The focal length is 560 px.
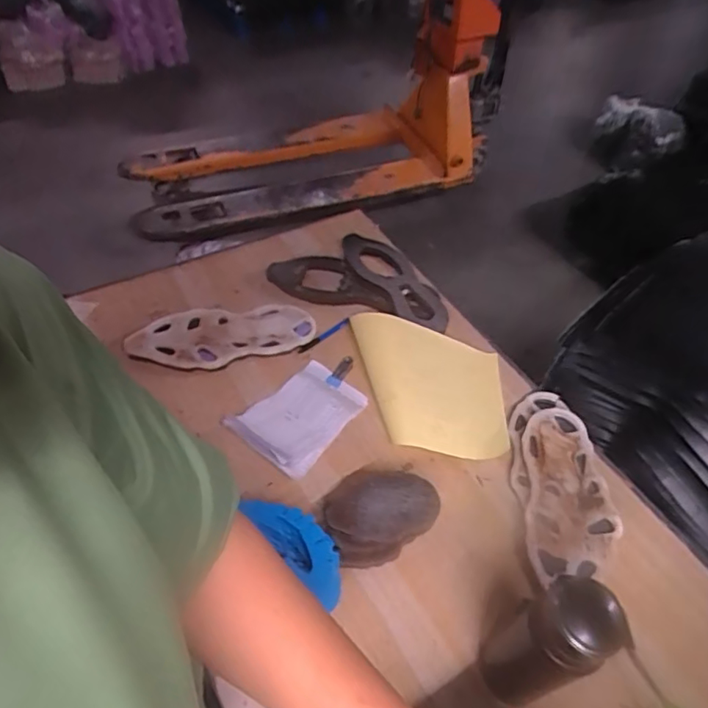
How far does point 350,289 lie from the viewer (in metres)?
1.008

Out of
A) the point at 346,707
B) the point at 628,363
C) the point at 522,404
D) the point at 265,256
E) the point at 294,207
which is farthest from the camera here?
the point at 294,207

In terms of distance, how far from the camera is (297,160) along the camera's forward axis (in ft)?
8.086

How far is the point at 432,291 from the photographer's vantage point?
0.981 m

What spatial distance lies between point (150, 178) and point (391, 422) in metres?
1.864

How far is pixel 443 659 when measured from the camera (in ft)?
2.106

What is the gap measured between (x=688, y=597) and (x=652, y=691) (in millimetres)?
139

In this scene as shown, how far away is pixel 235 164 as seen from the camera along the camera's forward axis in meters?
2.215

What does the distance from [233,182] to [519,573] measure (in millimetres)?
1899

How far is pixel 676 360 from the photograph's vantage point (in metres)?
0.970

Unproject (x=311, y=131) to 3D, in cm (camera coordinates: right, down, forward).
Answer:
(-18.3, -94.8, 239.6)

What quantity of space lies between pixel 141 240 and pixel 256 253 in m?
1.216

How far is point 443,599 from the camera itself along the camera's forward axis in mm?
686

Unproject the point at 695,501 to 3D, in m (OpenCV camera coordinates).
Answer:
(0.556, 0.241, 0.913)

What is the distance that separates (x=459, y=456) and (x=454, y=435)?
0.030 m

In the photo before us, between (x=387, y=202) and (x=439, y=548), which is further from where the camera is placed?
(x=387, y=202)

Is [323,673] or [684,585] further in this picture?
[684,585]

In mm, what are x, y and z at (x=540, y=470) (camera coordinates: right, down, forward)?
(257, 161, 775)

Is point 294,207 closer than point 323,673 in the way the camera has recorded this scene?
No

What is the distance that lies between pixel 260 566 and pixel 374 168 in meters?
1.999

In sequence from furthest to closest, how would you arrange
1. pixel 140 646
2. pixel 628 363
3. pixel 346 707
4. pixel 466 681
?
1. pixel 628 363
2. pixel 466 681
3. pixel 346 707
4. pixel 140 646

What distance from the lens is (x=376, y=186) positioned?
217.5 cm

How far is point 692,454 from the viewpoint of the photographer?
3.009ft
